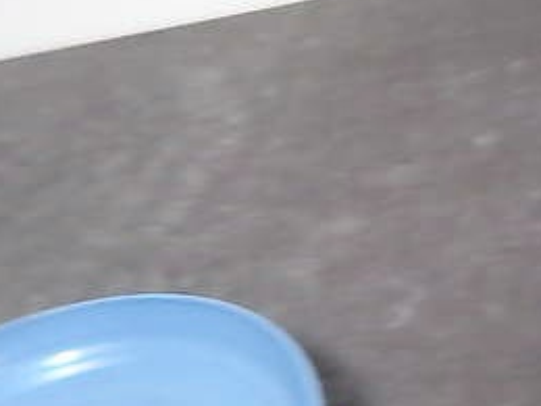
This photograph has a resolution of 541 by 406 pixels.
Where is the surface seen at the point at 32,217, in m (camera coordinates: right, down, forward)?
(-0.128, 0.009, 0.525)

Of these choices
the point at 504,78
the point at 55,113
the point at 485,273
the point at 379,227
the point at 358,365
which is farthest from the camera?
the point at 55,113

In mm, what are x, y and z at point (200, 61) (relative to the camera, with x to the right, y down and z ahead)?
(-48, -98, 670)

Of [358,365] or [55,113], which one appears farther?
[55,113]

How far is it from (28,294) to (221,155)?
0.435ft

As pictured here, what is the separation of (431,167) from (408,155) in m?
0.021

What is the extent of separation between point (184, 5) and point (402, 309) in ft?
1.480

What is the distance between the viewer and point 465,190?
41.7cm

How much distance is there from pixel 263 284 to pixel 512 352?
0.403 ft

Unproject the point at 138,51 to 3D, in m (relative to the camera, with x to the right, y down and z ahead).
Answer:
(-0.098, -0.113, 0.729)

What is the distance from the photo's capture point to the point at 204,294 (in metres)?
0.407

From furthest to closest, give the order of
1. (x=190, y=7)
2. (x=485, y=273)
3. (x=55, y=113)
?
(x=190, y=7)
(x=55, y=113)
(x=485, y=273)

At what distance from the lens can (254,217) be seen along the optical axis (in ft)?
1.487

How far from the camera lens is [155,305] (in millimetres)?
363

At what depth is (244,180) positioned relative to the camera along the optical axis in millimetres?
490

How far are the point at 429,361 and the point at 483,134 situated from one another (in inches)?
6.70

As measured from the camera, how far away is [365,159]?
47.3cm

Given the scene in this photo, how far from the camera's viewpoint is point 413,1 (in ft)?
2.157

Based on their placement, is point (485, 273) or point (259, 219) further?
point (259, 219)

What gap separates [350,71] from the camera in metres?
0.579

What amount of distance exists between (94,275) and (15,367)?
0.084m

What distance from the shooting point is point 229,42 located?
2.260 ft

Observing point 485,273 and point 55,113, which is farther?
point 55,113
